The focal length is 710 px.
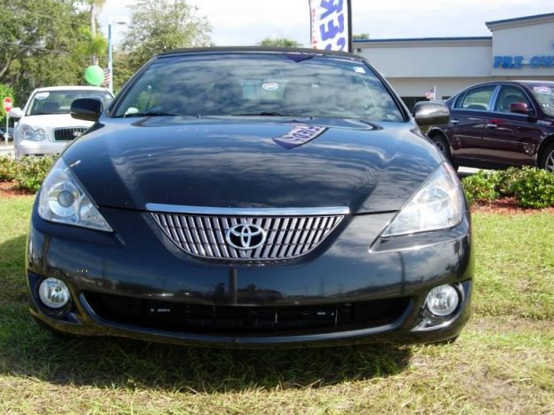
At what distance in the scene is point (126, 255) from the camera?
8.41ft

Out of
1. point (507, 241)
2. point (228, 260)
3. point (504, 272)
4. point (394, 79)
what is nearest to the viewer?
point (228, 260)

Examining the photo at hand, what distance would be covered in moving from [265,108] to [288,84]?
310 millimetres

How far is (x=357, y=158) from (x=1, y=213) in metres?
4.63

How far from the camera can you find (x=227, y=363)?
118 inches

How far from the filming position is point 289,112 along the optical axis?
3782 millimetres

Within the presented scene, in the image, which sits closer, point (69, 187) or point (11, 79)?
point (69, 187)

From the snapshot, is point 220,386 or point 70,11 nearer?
point 220,386

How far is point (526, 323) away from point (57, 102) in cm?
1017

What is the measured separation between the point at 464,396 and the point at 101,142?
1.89m

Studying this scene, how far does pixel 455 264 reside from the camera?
2.74 m

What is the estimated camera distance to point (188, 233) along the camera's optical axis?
2.58 metres

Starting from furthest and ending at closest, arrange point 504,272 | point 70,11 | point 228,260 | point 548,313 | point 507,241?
point 70,11, point 507,241, point 504,272, point 548,313, point 228,260

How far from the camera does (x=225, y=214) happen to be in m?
2.58

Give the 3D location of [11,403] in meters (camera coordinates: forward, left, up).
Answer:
(2.57, 0.97, -0.72)

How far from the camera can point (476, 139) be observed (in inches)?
415

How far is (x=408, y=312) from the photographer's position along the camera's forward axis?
8.74 ft

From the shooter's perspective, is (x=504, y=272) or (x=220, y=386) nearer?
(x=220, y=386)

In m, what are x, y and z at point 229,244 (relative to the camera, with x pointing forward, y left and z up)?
(2.54, 0.17, -0.13)

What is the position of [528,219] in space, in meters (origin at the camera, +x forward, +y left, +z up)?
(6.57, -2.29, -0.11)

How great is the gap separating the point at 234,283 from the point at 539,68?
122ft

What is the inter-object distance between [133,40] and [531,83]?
114 ft

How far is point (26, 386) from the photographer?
8.96 feet
